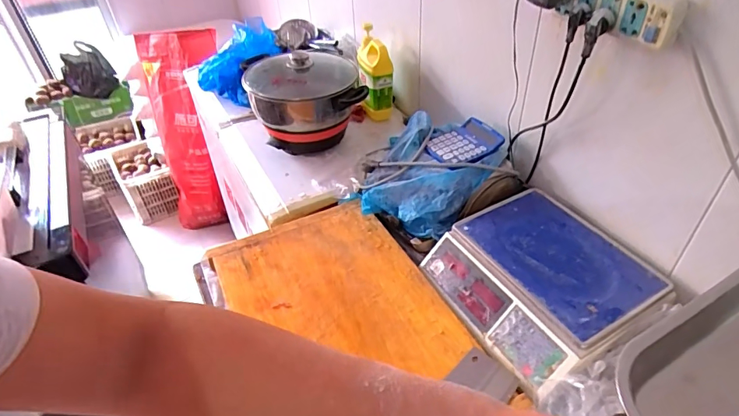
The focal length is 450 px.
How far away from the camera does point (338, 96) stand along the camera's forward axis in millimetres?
1084

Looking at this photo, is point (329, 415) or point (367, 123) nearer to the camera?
point (329, 415)

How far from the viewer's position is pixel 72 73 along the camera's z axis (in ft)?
8.015

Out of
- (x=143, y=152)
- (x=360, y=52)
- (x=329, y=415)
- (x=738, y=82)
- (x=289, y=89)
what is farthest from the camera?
(x=143, y=152)

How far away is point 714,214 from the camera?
2.190 ft

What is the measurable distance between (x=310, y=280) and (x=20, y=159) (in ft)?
3.189

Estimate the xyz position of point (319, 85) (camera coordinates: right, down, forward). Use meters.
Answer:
(-0.128, -0.319, 1.165)

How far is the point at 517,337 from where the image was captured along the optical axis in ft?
2.395

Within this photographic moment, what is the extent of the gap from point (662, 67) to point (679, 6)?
0.281ft

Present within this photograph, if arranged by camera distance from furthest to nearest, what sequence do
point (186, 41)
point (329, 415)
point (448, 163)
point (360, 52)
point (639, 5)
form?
point (186, 41) > point (360, 52) > point (448, 163) > point (639, 5) > point (329, 415)

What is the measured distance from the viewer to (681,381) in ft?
1.091

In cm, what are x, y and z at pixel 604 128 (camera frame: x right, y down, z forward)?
(43.7, -14.7, 81.3)

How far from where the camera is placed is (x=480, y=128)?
101.9cm

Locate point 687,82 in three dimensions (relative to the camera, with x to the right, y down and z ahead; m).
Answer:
(0.460, -0.181, 0.628)

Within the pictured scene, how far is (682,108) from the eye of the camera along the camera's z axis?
65.3 cm

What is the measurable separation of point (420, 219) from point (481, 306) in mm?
222

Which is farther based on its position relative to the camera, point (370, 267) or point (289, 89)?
point (289, 89)

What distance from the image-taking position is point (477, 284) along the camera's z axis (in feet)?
2.675

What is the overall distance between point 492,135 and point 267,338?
2.588 feet

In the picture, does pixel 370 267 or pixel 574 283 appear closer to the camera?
pixel 574 283

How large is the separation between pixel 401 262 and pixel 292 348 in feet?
1.879

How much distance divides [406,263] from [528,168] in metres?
0.370

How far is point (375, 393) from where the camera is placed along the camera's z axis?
0.310 meters
